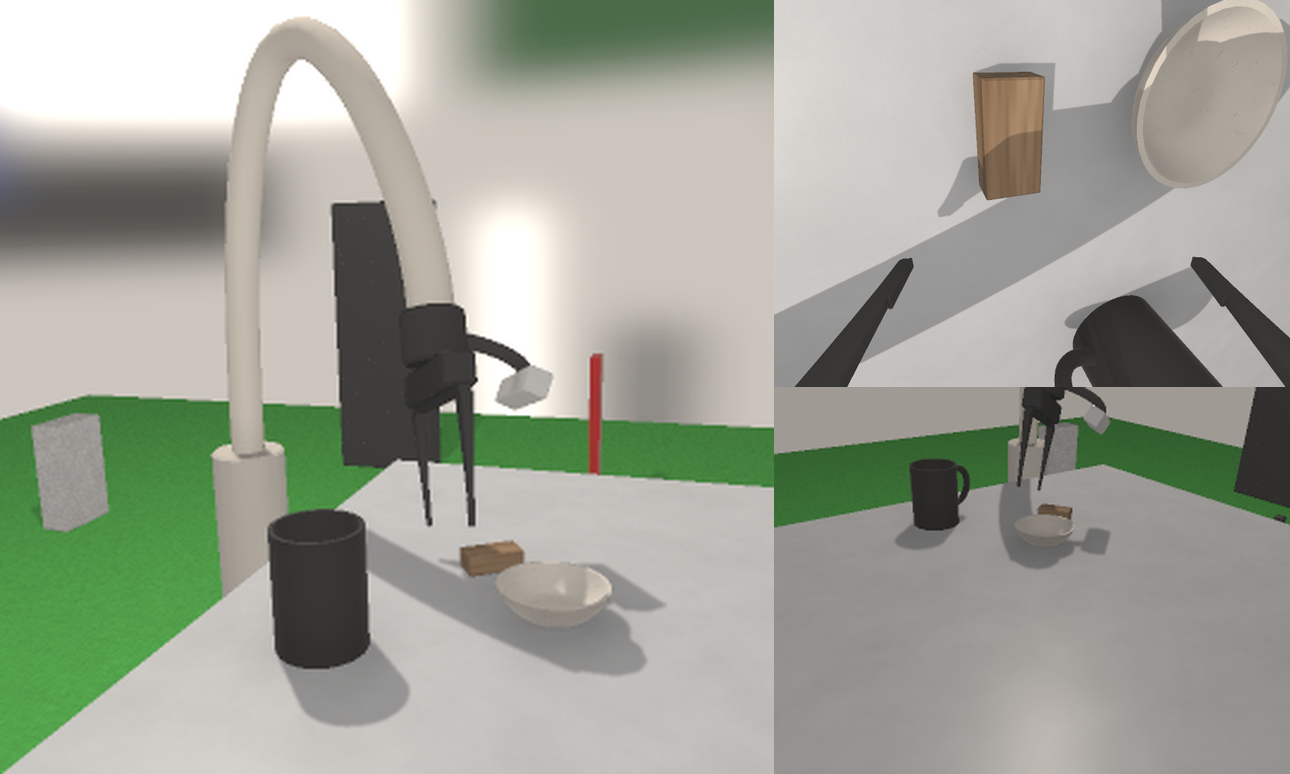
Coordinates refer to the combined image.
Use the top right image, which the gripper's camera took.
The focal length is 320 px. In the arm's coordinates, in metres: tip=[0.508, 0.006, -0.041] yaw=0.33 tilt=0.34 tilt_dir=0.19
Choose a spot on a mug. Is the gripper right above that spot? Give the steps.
Mug: at (1131, 350)
Where the gripper would land: (1017, 207)
Error right in the picture ≈ 0.058 m
Error up in the picture ≈ -0.090 m
Picture right, in the arm's axes = (cos(yaw), sin(yaw)) = (cos(0.33), sin(0.33)) = (0.946, 0.324)
Picture up, in the arm's axes = (-sin(yaw), cos(yaw)) = (-0.324, 0.946)
Move = error right * picture right + error up * picture up = 0.058 * (0.946, 0.324) + (-0.090) * (-0.324, 0.946) = (0.084, -0.066) m
Target = tip + move = (0.508, 0.006) + (0.084, -0.066) = (0.592, -0.060) m
Length of the move = sqrt(0.084^2 + (-0.066)^2) = 0.107 m
Lined up (within 0.02 m)? 0.107 >= 0.02, so no
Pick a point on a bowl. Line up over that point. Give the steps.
Bowl: at (1209, 93)
Where the gripper would land: (1017, 207)
Error right in the picture ≈ 0.103 m
Error up in the picture ≈ 0.050 m
Picture right, in the arm's axes = (cos(yaw), sin(yaw)) = (cos(0.33), sin(0.33)) = (0.946, 0.324)
Picture up, in the arm's axes = (-sin(yaw), cos(yaw)) = (-0.324, 0.946)
Move = error right * picture right + error up * picture up = 0.103 * (0.946, 0.324) + 0.050 * (-0.324, 0.946) = (0.081, 0.081) m
Target = tip + move = (0.508, 0.006) + (0.081, 0.081) = (0.589, 0.087) m
Length of the move = sqrt(0.081^2 + 0.081^2) = 0.115 m
Lined up to begin with (within 0.02 m)? 0.115 >= 0.02, so no
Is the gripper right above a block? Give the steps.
Block: at (1008, 132)
Where the gripper would land: (1017, 207)
Error right in the picture ≈ -0.008 m
Error up in the picture ≈ 0.044 m
Picture right, in the arm's axes = (cos(yaw), sin(yaw)) = (cos(0.33), sin(0.33)) = (0.946, 0.324)
Picture up, in the arm's axes = (-sin(yaw), cos(yaw)) = (-0.324, 0.946)
Move = error right * picture right + error up * picture up = -0.008 * (0.946, 0.324) + 0.044 * (-0.324, 0.946) = (-0.022, 0.039) m
Target = tip + move = (0.508, 0.006) + (-0.022, 0.039) = (0.486, 0.045) m
Length of the move = sqrt((-0.022)^2 + 0.039^2) = 0.045 m
Lined up (within 0.02 m)? 0.045 >= 0.02, so no
